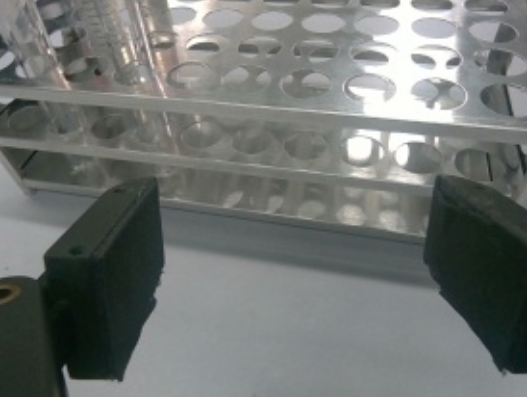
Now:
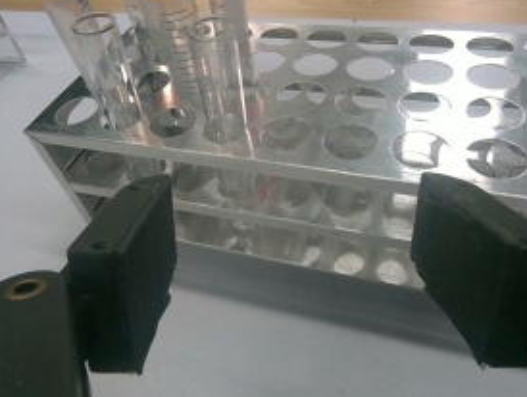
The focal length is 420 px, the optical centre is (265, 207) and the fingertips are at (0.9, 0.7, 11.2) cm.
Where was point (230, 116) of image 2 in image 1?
[142, 62]
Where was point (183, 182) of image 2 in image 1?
[104, 130]
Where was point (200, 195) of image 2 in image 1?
[125, 141]
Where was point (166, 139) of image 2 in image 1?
[79, 84]
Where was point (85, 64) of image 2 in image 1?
[2, 21]
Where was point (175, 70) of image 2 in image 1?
[89, 25]
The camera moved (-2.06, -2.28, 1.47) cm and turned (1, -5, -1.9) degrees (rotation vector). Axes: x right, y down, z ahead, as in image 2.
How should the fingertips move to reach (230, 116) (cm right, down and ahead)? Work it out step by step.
In image 1: (142, 62)
Lens distortion: small
Corrected for the turn = (142, 62) rotated by (-1, 5, 1.9) degrees = (186, 70)
Parallax in y = 70 - 116 = -46 px
Pixels from centre = 70 - 207 = -137 px
Depth = (focal length * move down - pixels from centre * move ahead) / parallax = (420 * (-2.28) - (-137) * 1.47) / (-46) = (-957.6 - (-201.39)) / (-46) = -756.21 / (-46) = 16.4 cm
Right of the camera = (x - centre x) * depth / focal length = (230 - 265) * 16.4 / 420 = -1.4 cm
Down from the camera = (y - centre y) * depth / focal length = (116 - 207) * 16.4 / 420 = -3.6 cm
From the fingertips = (right, down, depth) - fingertips = (-1.4, -3.6, 16.4) - (0.9, 0.7, 11.2) = (-2.3, -4.3, 5.2) cm
Is that point where the fingertips would close? no
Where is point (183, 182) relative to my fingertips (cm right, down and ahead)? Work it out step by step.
In image 1: (104, 130)
Lens distortion: small
Corrected for the turn = (104, 130) rotated by (-1, 5, 1.9) degrees = (148, 135)
Parallax in y = 135 - 182 = -47 px
Pixels from centre = 135 - 207 = -72 px
Depth = (focal length * move down - pixels from centre * move ahead) / parallax = (420 * (-2.28) - (-72) * 1.47) / (-47) = (-957.6 - (-105.84)) / (-47) = -851.76 / (-47) = 18.1 cm
Right of the camera = (x - centre x) * depth / focal length = (183 - 265) * 18.1 / 420 = -3.5 cm
Down from the camera = (y - centre y) * depth / focal length = (182 - 207) * 18.1 / 420 = -1.1 cm
From the fingertips = (right, down, depth) - fingertips = (-3.5, -1.1, 18.1) - (0.9, 0.7, 11.2) = (-4.4, -1.8, 6.9) cm
Is that point where the fingertips would close? no
